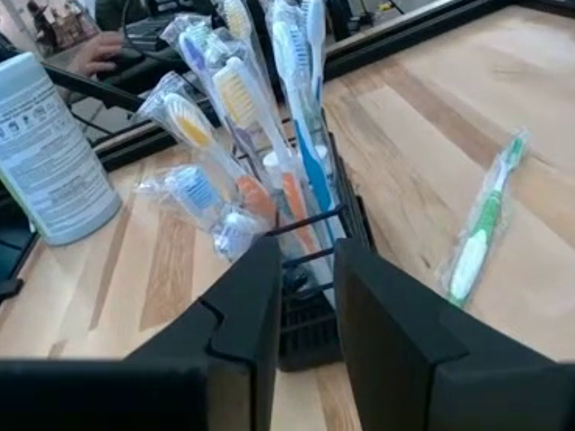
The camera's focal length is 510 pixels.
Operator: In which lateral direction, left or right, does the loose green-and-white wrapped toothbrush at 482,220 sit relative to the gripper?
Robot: For the loose green-and-white wrapped toothbrush at 482,220, it's right.
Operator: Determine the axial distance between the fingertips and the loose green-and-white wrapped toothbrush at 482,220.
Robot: 22.5 centimetres.
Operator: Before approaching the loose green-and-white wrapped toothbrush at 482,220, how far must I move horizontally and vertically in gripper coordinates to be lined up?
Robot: In the gripper's own frame, pointing the fingers straight at the loose green-and-white wrapped toothbrush at 482,220 calls for a shift of 14.6 centimetres to the right and 10.1 centimetres down.
